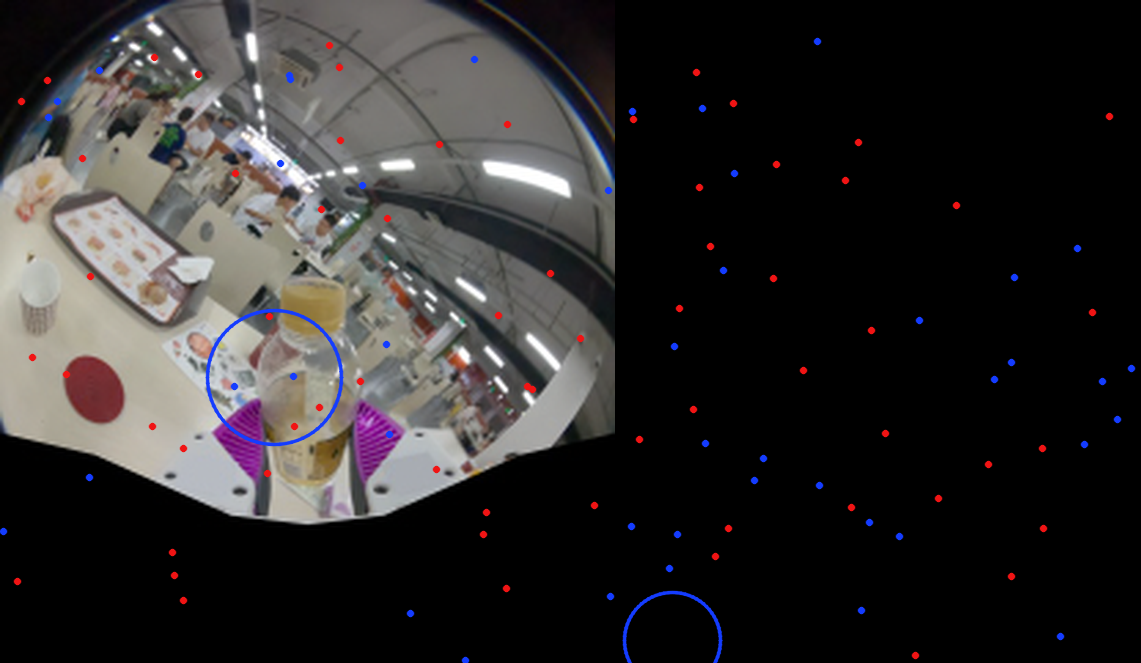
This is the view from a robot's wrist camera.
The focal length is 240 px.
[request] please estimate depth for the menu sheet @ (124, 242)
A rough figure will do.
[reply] Approximately 0.4 m
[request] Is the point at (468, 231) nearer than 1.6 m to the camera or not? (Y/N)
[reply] N
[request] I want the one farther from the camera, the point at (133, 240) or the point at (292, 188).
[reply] The point at (292, 188)
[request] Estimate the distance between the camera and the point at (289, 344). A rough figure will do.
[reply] Approximately 0.1 m
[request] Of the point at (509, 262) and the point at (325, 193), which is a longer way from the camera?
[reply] The point at (325, 193)
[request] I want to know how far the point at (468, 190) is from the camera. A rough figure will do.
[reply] Approximately 3.0 m
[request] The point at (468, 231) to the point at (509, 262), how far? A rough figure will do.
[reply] Approximately 1.1 m
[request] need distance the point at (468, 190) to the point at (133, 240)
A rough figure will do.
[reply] Approximately 4.4 m
